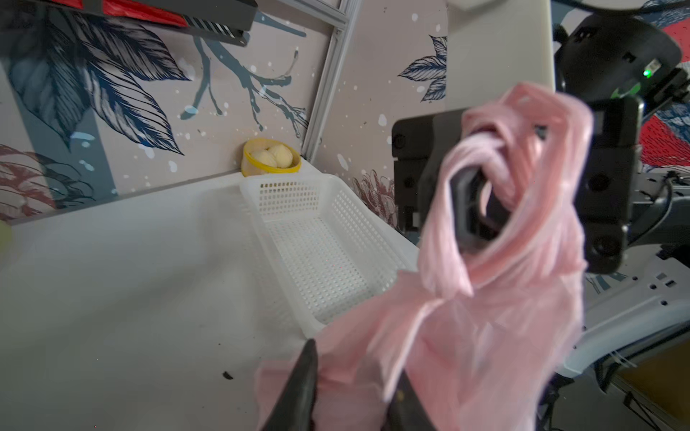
Input: depth of the surface at (585, 66)
[centimeters] A rough figure will do. Reply in plain English.
Output: It's about 15 cm away.
Input: depth of the surface at (398, 29)
[centimeters] A rough figure will do. Reply in plain English.
Output: It's about 66 cm away.
Input: depth of the surface at (621, 186)
[centimeters] A rough figure will do. Reply in plain English.
Output: It's about 9 cm away.
Input: depth of the surface at (342, 139)
[centimeters] A rough figure will do. Reply in plain English.
Output: It's about 86 cm away.
